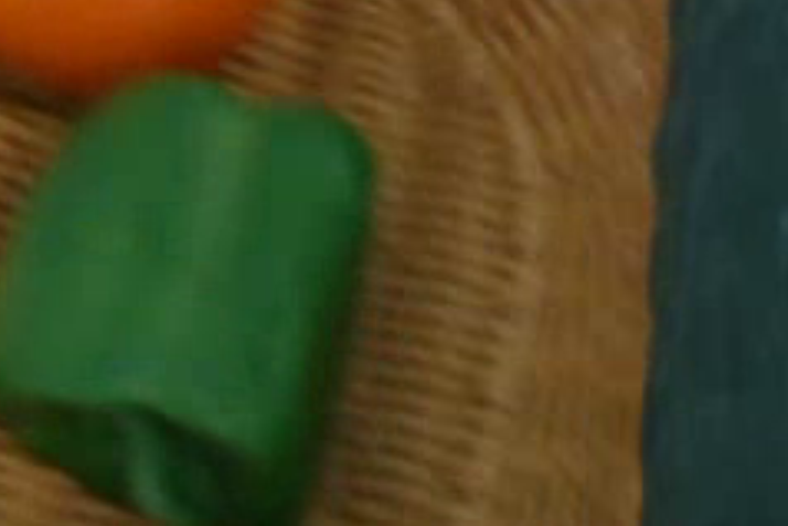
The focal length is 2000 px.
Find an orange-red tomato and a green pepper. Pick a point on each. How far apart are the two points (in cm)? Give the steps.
Orange-red tomato: pixel (74, 4), depth ≈ 39.6 cm
Green pepper: pixel (177, 279), depth ≈ 37.0 cm
Difference across the image ≈ 6.2 cm
Depth difference = 39.6 - 37.0 = 2.6 cm
Total distance = sqrt(difference across the image^2 + depth difference^2) = sqrt(6.2^2 + 2.6^2) = 6.7 cm
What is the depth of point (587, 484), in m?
0.41
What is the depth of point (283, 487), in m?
0.39
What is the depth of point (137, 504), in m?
0.39
